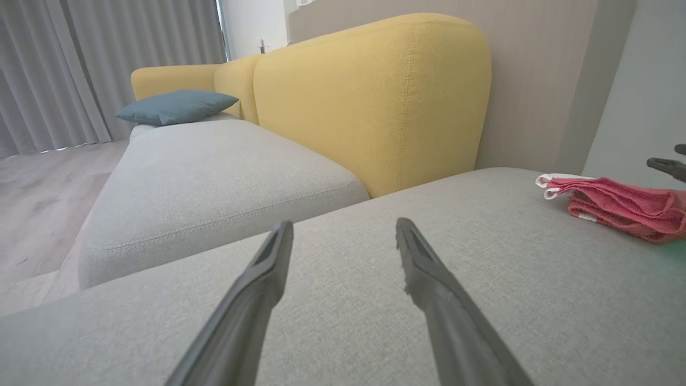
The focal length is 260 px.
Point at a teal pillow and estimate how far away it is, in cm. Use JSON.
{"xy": [182, 106], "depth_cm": 133.1}
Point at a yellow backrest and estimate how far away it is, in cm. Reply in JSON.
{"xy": [372, 91], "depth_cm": 58.4}
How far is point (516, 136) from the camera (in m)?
0.644
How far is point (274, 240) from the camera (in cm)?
9.2
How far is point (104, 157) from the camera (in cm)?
211.7
